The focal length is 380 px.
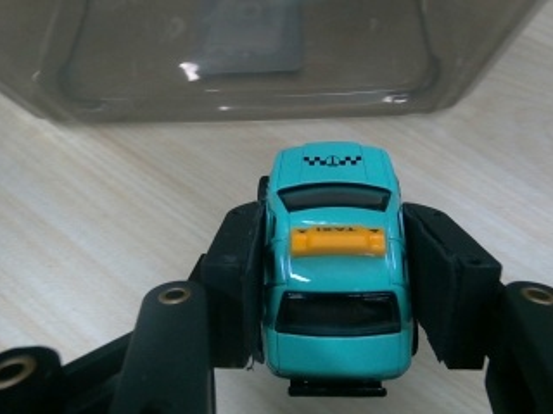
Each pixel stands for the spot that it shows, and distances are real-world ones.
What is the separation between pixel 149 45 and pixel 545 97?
183mm

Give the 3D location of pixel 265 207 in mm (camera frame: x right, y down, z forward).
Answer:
(-3, 0, 95)

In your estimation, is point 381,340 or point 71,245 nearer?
point 381,340

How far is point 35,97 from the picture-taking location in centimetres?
17.6

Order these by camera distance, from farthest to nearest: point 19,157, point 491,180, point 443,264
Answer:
point 19,157 → point 491,180 → point 443,264

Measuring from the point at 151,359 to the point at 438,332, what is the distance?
0.177ft

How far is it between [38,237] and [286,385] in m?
0.110

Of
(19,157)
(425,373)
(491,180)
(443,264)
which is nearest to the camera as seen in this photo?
(443,264)

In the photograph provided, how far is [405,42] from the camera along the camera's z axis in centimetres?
17.3

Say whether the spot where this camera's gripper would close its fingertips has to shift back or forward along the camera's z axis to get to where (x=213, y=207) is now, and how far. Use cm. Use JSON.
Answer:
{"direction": "forward", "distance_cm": 3.9}

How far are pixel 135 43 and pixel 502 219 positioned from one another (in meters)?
0.181

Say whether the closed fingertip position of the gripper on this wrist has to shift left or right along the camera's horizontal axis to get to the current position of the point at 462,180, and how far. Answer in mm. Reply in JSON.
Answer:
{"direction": "right", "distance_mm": 59}

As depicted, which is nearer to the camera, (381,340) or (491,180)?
(381,340)

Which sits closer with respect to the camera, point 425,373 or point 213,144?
point 425,373

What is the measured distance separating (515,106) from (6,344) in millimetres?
221

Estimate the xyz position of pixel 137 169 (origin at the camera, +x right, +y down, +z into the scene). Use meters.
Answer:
(-0.057, -0.015, 0.160)

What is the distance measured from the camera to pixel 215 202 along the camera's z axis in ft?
0.496

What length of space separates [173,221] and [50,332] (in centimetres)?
5.7

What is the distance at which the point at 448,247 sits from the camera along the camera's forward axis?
0.073 meters

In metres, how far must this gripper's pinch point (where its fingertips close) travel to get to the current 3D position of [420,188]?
0.056

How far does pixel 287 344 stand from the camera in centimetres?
7.5

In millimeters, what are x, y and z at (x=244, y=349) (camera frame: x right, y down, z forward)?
(-6, 28, 74)

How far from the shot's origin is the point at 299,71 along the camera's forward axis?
0.170 m

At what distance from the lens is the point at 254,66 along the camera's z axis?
0.173 metres

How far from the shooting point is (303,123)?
0.531ft

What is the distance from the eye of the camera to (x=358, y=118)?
161 millimetres

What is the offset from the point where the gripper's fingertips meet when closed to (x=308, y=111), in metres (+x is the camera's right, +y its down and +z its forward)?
(-0.002, -0.048, 0.051)
